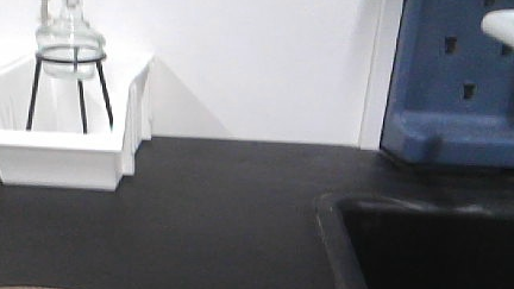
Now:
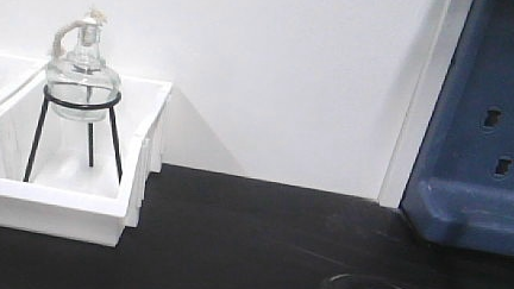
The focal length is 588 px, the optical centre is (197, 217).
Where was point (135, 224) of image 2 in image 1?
[132, 172]
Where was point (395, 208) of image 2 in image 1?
[376, 149]
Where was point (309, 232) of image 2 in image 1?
[297, 169]
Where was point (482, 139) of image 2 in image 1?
[445, 68]
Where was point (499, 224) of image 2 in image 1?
[471, 137]
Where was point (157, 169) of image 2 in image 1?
[148, 136]
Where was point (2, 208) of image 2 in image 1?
[7, 163]
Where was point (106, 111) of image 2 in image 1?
[94, 67]
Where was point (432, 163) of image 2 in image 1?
[402, 96]
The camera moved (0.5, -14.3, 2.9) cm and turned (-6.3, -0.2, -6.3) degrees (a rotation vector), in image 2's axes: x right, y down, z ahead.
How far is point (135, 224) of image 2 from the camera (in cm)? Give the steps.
Match in image 1: (132, 172)
Lens distortion: small
Without the rotation = (132, 172) rotated by (6.3, 0.2, 6.3) degrees = (142, 99)
Disparity in y = 99 - 224 = -125 px
Pixels from centre = 99 - 217 = -118 px
Depth = (focal length * move down - pixels from centre * move ahead) / disparity = (588 * (-14.3) - (-118) * 2.9) / (-125) = (-8408.4 - (-342.2)) / (-125) = -8066.2 / (-125) = 64.5 cm
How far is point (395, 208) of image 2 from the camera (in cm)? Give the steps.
Match in image 1: (376, 149)
Lens distortion: small
Without the rotation = (376, 149) rotated by (6.3, 0.2, 6.3) degrees = (391, 103)
Disparity in y = 103 - 208 = -105 px
Pixels from centre = 103 - 217 = -114 px
Depth = (focal length * move down - pixels from centre * move ahead) / disparity = (588 * (-14.3) - (-114) * 2.9) / (-105) = (-8408.4 - (-330.6)) / (-105) = -8077.8 / (-105) = 76.9 cm
